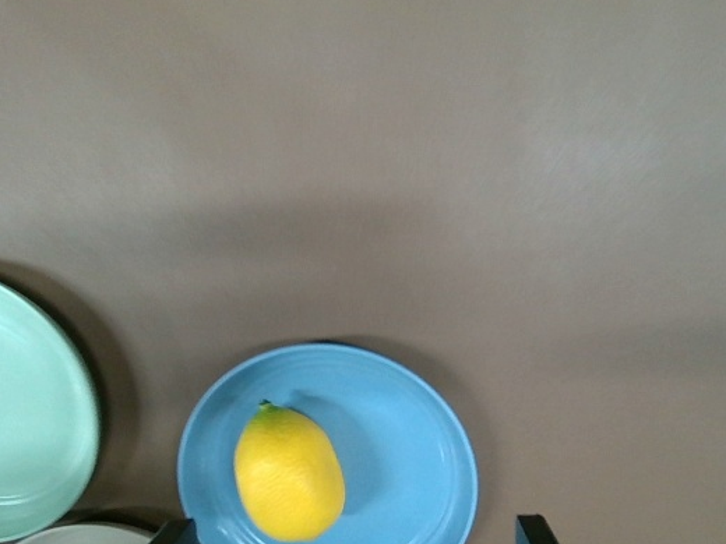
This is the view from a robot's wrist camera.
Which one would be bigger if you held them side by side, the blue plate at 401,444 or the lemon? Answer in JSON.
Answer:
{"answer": "blue plate"}
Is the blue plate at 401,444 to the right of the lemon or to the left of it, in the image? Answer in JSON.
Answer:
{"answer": "right"}
